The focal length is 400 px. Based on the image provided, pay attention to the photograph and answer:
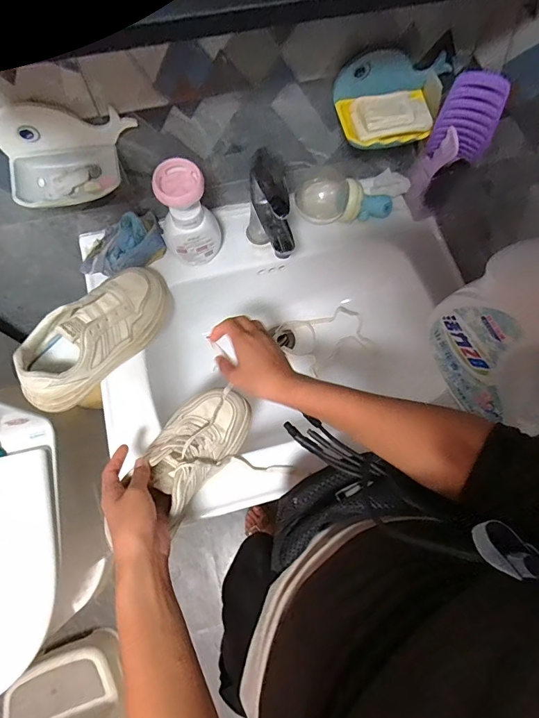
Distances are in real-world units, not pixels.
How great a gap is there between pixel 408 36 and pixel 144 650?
71.3cm

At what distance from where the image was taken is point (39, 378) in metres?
0.480

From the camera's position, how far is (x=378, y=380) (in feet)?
2.396

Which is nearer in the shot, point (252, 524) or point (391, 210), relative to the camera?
point (391, 210)

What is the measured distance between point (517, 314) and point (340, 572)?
30.9 centimetres

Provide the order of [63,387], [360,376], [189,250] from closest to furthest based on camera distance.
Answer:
[63,387] < [189,250] < [360,376]

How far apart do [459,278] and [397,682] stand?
561mm

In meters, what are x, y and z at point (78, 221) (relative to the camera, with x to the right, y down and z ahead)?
(-0.298, -0.214, 0.618)

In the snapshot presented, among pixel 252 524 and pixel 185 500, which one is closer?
pixel 185 500

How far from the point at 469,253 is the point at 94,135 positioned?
1.805 feet

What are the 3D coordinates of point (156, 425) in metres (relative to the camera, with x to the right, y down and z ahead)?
(-0.161, 0.095, 0.565)

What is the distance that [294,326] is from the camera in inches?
30.08

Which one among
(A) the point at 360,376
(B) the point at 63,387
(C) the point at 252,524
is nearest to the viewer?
(B) the point at 63,387

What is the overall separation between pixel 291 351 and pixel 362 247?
226 millimetres

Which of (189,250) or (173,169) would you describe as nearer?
(173,169)

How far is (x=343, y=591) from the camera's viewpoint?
12.63 inches

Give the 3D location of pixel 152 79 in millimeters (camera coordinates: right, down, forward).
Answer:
(-132, -316, 447)

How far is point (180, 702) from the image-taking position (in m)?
0.314

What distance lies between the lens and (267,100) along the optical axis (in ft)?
1.654

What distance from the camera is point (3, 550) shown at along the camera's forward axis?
0.782 meters

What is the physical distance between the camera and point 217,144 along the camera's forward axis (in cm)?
54.7

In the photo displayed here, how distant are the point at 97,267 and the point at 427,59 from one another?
537 mm

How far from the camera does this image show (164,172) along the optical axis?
50.9 cm
